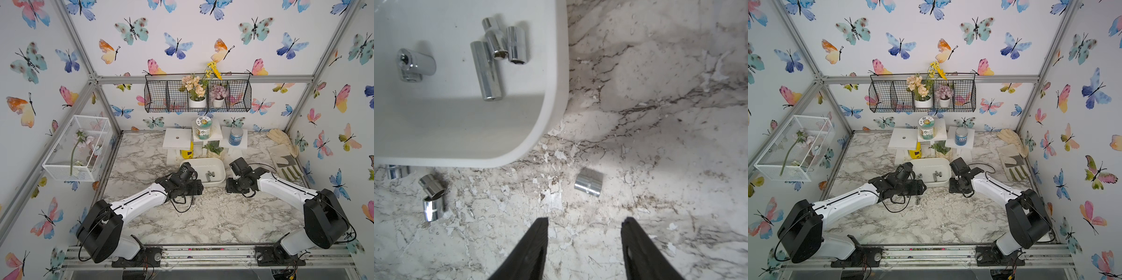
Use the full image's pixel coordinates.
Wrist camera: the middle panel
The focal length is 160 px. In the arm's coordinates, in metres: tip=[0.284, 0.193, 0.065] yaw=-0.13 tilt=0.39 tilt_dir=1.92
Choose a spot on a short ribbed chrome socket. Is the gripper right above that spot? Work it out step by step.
Short ribbed chrome socket: at (588, 185)
Going straight down, the gripper lands at: (591, 193)
Gap right in the image ≈ -0.002 m
Gap up in the image ≈ 0.007 m
Image right, in the arm's axes = (cos(yaw), sin(yaw)) = (cos(-0.13), sin(-0.13)) = (0.992, -0.130)
Image up, in the arm's axes = (-sin(yaw), cos(yaw)) = (0.130, 0.992)
Move = gap right · image right + gap up · image up = -0.002 · (0.992, -0.130) + 0.007 · (0.130, 0.992) = (-0.001, 0.007) m
Goal = tip + move = (0.284, 0.193) + (-0.001, 0.007) = (0.283, 0.200) m
Distance to move = √((-0.001)² + 0.007²) = 0.007 m
Lined up (within 0.02 m)? 0.007 < 0.02, so yes
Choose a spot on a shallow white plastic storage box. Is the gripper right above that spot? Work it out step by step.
Shallow white plastic storage box: at (558, 72)
Going straight down, the gripper lands at: (591, 193)
Gap right in the image ≈ -0.010 m
Gap up in the image ≈ 0.083 m
Image right, in the arm's axes = (cos(yaw), sin(yaw)) = (cos(-0.13), sin(-0.13)) = (0.992, -0.130)
Image up, in the arm's axes = (-sin(yaw), cos(yaw)) = (0.130, 0.992)
Move = gap right · image right + gap up · image up = -0.010 · (0.992, -0.130) + 0.083 · (0.130, 0.992) = (0.001, 0.084) m
Goal = tip + move = (0.284, 0.193) + (0.001, 0.084) = (0.285, 0.277) m
Distance to move = √(0.001² + 0.084²) = 0.084 m
Lined up (within 0.02 m)? 0.084 ≥ 0.02, so no
